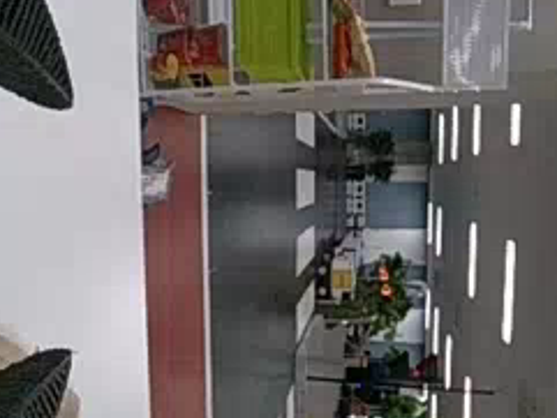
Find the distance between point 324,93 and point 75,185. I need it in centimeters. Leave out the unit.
196.9
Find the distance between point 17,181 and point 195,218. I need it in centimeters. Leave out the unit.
265.6
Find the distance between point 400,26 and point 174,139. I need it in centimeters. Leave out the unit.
131.0
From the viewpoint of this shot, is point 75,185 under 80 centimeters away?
yes
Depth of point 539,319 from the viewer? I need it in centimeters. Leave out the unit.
505.2
